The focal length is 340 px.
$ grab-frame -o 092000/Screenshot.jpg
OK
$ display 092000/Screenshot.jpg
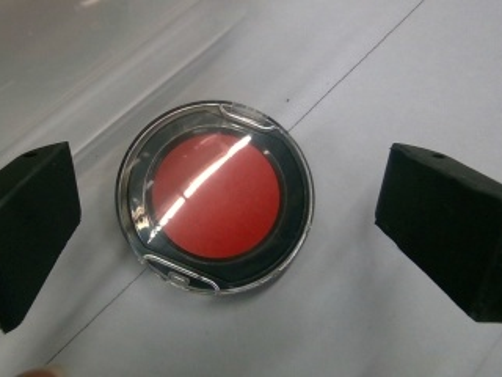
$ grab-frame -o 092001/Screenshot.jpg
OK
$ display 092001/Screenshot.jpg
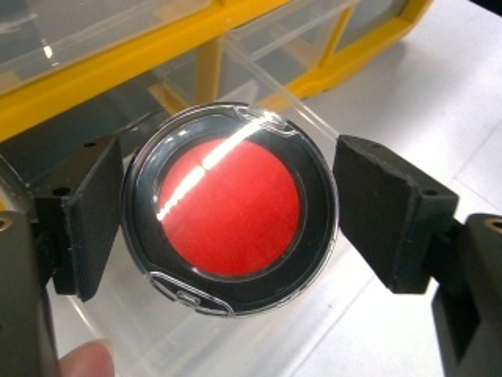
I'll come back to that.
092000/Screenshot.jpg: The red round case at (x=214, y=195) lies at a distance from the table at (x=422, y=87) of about 9.3 cm.
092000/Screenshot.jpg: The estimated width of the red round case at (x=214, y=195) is 6.2 cm.
